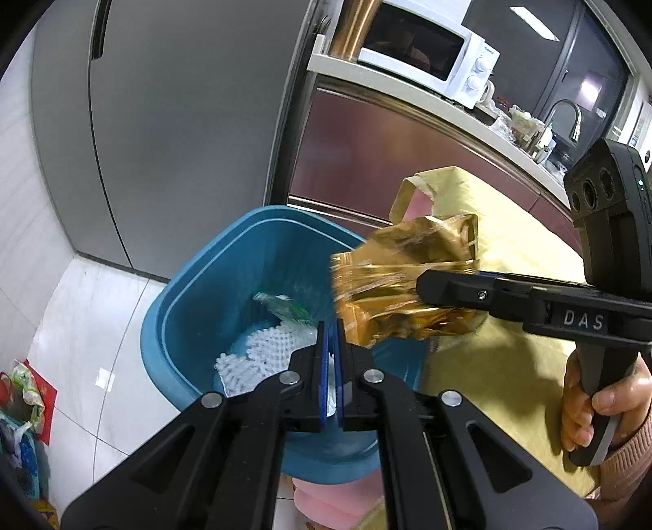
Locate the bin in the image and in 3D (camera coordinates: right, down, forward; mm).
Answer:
(192,310), at (-107, 35, 173)

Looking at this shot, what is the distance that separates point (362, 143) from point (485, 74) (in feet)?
1.67

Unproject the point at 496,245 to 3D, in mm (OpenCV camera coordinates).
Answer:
(167, -20, 213)

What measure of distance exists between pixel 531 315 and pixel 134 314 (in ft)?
3.38

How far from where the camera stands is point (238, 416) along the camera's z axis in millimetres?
63

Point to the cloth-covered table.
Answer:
(509, 367)

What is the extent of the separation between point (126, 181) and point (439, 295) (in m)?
0.70

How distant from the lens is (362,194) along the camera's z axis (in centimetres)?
62.3

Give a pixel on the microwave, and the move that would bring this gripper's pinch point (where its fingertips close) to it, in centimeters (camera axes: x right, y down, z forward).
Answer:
(428, 61), offset (27.3, -60.0, 36.0)

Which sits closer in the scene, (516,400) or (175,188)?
(516,400)

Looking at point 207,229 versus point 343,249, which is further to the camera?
point 207,229

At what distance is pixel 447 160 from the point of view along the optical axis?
0.53 m

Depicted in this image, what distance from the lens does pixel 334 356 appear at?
0.09 meters

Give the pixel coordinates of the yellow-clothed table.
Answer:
(526, 253)

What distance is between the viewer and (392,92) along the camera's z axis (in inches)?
16.59

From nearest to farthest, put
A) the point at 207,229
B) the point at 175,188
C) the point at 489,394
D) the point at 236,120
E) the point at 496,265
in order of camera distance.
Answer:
the point at 489,394, the point at 496,265, the point at 236,120, the point at 175,188, the point at 207,229

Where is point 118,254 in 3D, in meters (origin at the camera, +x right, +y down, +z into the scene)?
(-0.742, -0.037, 0.650)

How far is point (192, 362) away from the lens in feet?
0.59

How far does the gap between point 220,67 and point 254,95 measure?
9.0 centimetres

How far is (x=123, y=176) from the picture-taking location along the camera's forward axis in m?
0.45

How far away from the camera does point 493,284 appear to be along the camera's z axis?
10.5 cm

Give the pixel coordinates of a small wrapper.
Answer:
[285,308]

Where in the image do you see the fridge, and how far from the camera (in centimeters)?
(183,122), 37.8 centimeters
